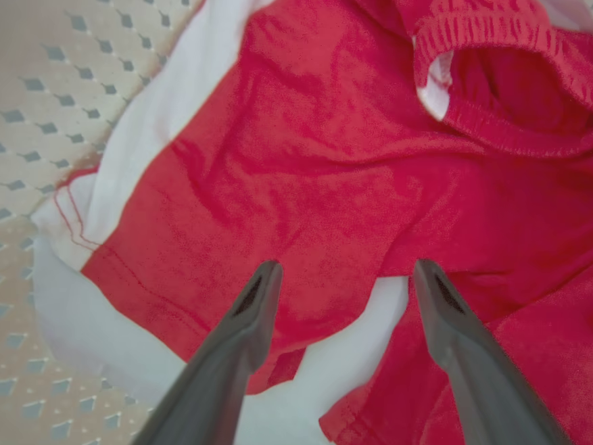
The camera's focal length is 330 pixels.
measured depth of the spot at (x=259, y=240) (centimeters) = 16.7
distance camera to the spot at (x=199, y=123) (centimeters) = 16.3
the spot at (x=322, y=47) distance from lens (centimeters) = 15.9
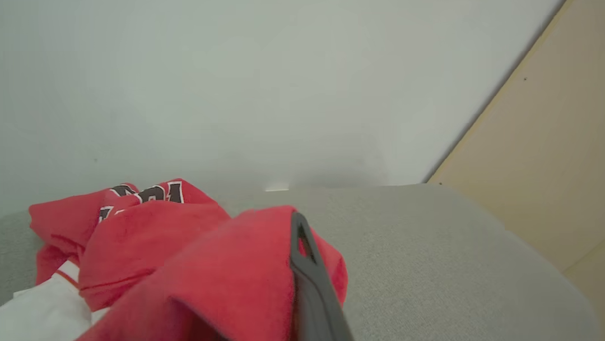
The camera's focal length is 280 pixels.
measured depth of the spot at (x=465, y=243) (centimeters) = 45.5
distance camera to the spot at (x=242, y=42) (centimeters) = 48.7
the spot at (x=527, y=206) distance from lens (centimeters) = 75.3
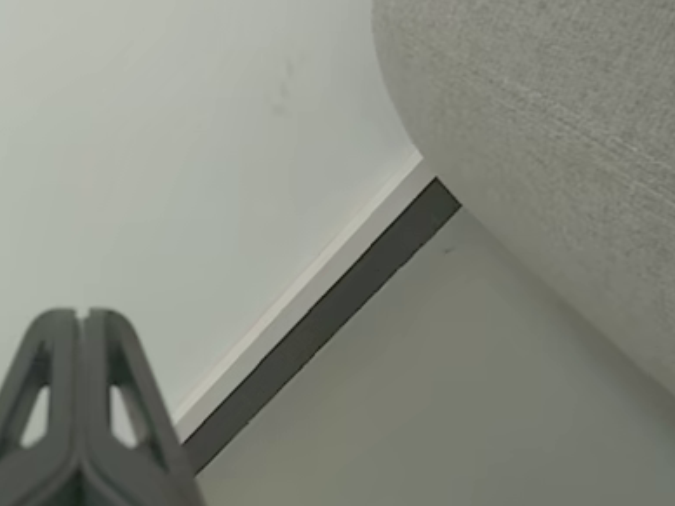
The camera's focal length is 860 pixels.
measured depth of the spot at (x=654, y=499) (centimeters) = 58.1
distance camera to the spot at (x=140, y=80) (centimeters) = 64.8
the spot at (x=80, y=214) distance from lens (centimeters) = 68.0
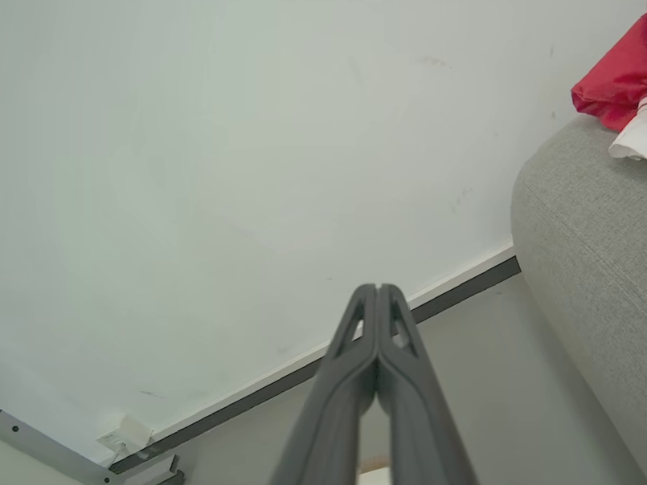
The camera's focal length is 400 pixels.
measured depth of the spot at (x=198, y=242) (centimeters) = 76.4
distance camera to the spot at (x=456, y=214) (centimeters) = 69.5
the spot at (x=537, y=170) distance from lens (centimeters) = 38.3
